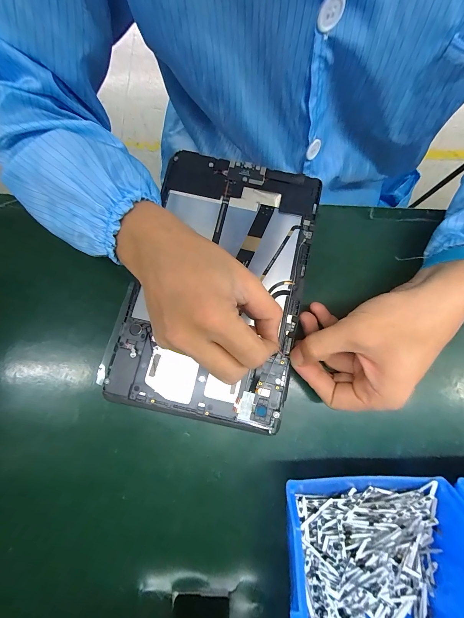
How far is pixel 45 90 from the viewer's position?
0.220 m

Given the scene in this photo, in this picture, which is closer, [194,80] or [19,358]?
[194,80]

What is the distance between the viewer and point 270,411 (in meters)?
0.218

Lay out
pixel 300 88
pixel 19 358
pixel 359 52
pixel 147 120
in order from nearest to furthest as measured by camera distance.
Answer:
pixel 359 52
pixel 300 88
pixel 19 358
pixel 147 120

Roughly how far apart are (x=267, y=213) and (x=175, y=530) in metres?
0.293

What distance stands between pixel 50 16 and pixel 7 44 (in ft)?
0.129

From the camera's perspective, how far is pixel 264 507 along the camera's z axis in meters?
0.225

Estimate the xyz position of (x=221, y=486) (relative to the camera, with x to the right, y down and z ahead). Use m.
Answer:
(-0.010, 0.155, 0.231)

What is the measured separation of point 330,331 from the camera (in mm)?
192

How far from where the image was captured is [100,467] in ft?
0.776

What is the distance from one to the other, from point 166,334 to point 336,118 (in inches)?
10.80

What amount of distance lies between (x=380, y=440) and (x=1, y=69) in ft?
1.469

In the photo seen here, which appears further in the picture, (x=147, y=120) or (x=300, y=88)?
(x=147, y=120)

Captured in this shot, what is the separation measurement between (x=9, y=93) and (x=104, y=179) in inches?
4.74

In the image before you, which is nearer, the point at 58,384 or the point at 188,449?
the point at 188,449

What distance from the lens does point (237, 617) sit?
20.5 cm

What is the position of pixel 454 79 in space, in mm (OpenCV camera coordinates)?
(184, -190, 218)

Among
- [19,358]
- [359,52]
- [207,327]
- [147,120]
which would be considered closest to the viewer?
[207,327]

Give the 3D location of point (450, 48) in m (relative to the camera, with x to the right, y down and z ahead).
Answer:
(0.166, -0.199, 0.201)

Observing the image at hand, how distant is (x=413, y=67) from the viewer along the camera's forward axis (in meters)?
0.211

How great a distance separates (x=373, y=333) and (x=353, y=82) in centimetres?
21.6

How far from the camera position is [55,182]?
0.199 meters

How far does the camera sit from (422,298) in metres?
0.175
